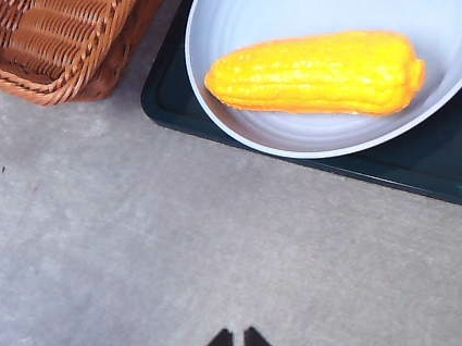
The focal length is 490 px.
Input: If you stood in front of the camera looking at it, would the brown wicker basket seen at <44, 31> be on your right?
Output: yes
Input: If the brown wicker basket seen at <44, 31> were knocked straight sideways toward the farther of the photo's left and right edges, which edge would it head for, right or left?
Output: right
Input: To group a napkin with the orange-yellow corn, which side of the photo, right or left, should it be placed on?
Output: right
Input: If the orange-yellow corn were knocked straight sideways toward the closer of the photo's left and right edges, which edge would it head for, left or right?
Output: right
